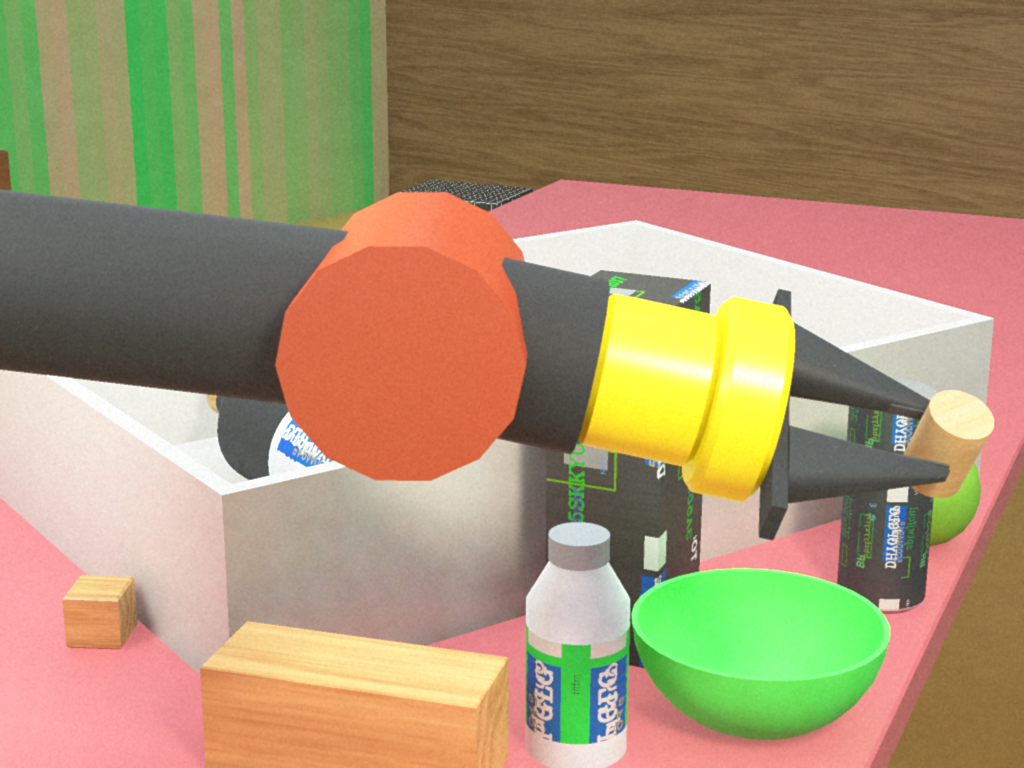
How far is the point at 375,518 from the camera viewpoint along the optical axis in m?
0.921

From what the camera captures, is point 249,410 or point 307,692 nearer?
point 307,692

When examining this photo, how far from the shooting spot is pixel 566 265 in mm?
1455

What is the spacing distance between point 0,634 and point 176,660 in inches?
4.45

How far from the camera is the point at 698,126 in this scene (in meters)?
4.560

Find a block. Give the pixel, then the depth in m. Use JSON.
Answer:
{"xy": [350, 703], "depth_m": 0.798}

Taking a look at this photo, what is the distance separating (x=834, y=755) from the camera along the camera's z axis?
84.9 cm

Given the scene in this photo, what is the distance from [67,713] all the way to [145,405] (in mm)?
402

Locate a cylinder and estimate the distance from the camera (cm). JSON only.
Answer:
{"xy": [951, 438], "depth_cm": 63.6}

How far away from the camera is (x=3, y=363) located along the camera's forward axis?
0.637m

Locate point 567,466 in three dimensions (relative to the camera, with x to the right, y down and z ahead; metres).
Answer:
(0.030, 0.045, 0.922)

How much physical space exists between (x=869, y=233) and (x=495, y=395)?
1479mm

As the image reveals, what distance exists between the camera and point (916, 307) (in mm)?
1234

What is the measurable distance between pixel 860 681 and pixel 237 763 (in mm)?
310

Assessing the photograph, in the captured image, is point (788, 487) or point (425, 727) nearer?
point (788, 487)

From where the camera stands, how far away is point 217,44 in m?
4.782

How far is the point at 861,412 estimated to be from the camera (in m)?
0.976

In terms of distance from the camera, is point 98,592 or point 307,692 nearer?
point 307,692

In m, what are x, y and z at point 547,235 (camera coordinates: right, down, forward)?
(0.030, -0.128, 1.443)
